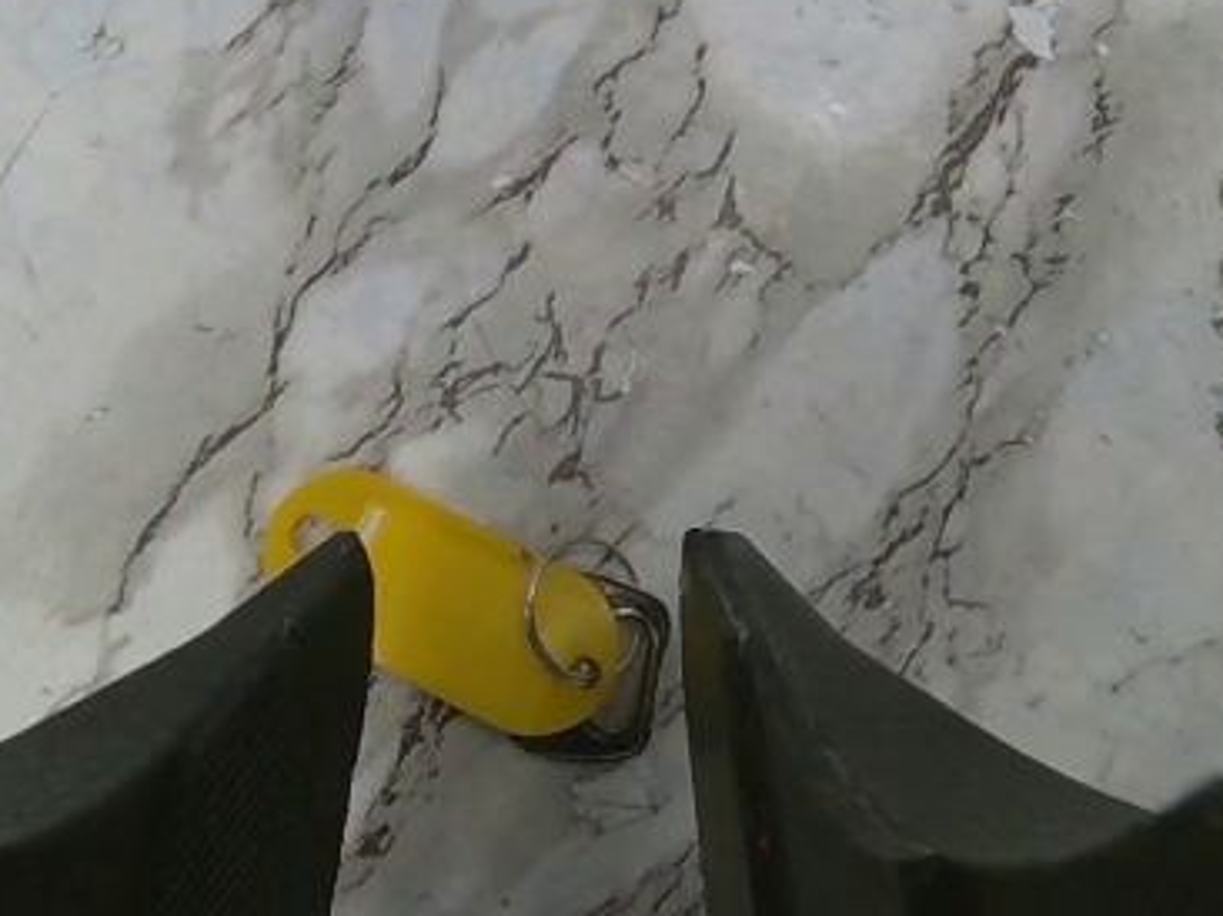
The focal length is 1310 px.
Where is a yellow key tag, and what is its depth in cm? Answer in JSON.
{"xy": [499, 633], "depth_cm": 16.1}
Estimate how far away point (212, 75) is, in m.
0.182
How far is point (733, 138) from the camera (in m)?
0.184
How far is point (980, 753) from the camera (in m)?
0.083
